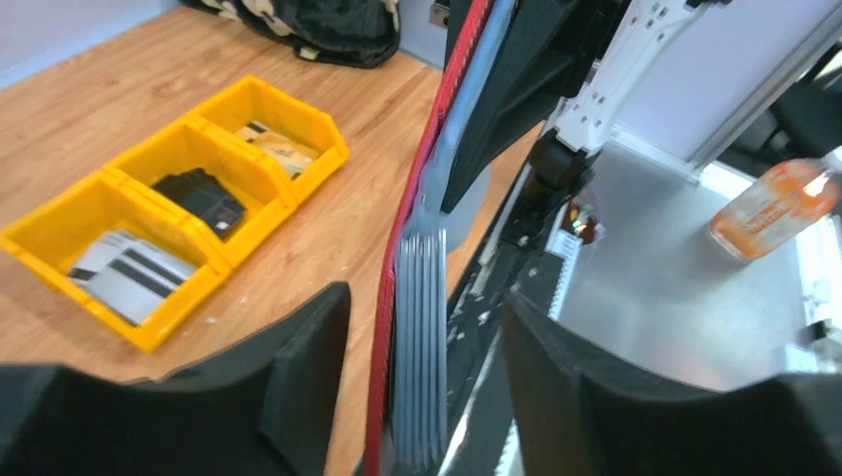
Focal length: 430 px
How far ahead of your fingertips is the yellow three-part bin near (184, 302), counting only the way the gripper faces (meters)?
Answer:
0.15 meters forward.
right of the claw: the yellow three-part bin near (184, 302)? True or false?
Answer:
false
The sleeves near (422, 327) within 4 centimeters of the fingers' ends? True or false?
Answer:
true
